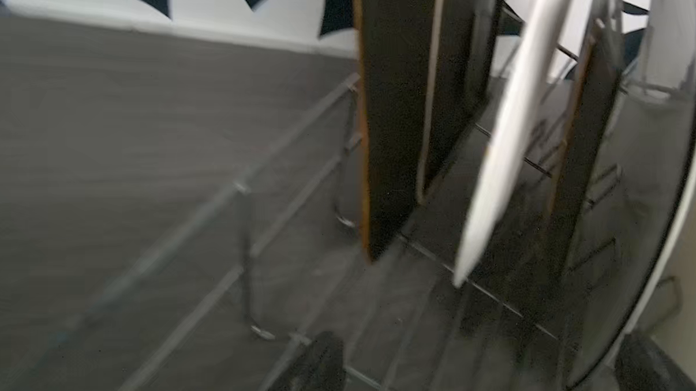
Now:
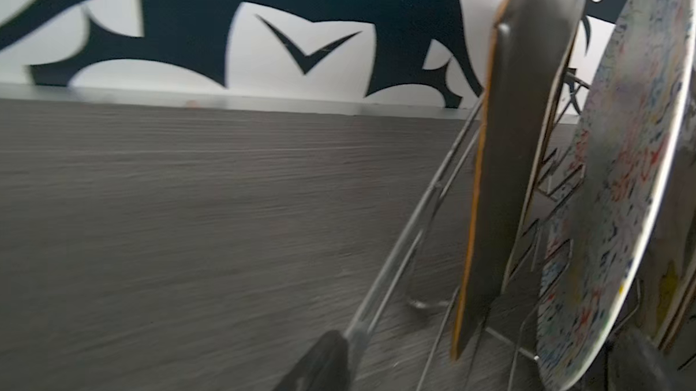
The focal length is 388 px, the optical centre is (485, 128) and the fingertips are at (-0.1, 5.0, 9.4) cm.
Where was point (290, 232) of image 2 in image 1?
[220, 149]
